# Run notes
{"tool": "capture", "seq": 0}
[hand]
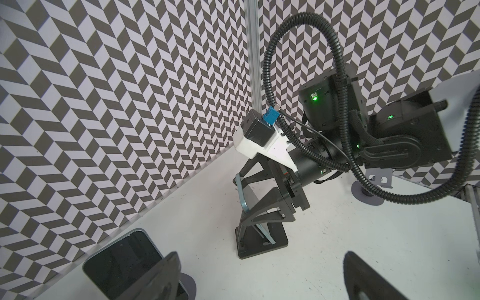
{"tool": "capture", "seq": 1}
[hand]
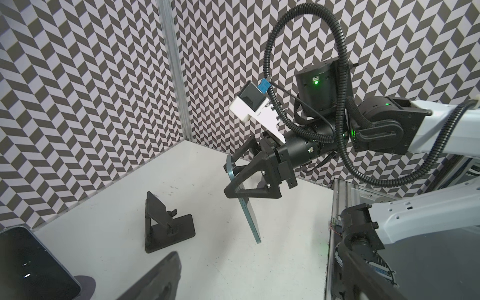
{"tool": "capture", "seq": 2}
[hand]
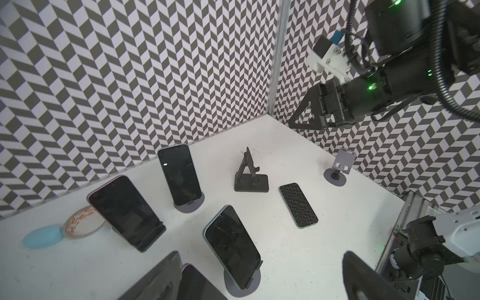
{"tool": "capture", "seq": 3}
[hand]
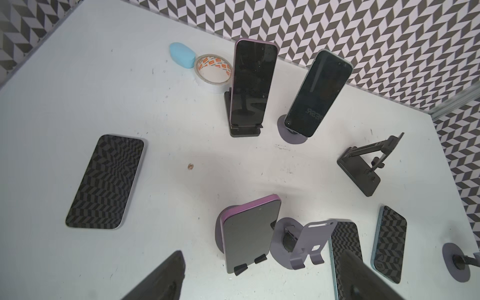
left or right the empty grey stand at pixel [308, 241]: right
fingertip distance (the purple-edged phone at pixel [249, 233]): 12 centimeters
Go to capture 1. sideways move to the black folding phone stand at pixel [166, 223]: 21 centimeters left
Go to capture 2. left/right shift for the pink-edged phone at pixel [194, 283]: 10 centimeters left
